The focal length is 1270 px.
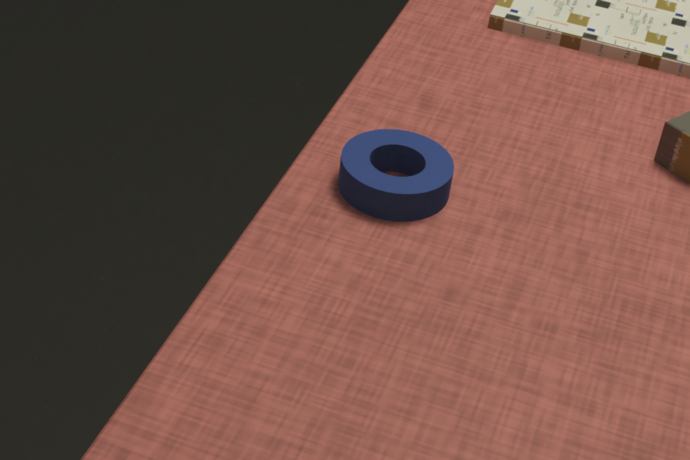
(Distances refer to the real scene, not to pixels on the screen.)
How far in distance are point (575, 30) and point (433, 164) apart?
0.22 metres

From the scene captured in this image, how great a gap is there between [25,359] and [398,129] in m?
0.94

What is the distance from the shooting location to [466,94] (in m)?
0.82

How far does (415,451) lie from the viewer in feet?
1.87

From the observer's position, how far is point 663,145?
0.77 m

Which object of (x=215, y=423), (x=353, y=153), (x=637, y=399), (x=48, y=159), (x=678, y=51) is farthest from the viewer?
(x=48, y=159)

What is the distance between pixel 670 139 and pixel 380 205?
0.19m

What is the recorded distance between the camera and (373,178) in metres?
0.70

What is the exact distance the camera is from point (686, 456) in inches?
22.95

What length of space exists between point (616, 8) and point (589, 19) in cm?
2.9

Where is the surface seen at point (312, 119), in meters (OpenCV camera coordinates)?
(-0.054, -0.181, 2.086)

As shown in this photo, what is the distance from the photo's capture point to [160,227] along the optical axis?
1.82m

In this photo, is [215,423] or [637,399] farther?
[637,399]

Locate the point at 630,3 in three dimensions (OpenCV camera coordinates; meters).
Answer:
(0.207, -0.164, 0.922)

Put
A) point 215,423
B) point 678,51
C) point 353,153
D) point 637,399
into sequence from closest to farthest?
point 215,423, point 637,399, point 353,153, point 678,51

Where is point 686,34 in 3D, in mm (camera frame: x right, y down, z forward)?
(239, -137, 891)

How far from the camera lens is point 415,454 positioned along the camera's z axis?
0.57 m

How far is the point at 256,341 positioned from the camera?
615 mm

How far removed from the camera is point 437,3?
914 millimetres

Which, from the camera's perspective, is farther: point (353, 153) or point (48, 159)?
point (48, 159)

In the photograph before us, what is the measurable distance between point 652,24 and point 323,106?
49.23 inches

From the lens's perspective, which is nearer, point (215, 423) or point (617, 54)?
point (215, 423)

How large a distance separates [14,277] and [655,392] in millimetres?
1240
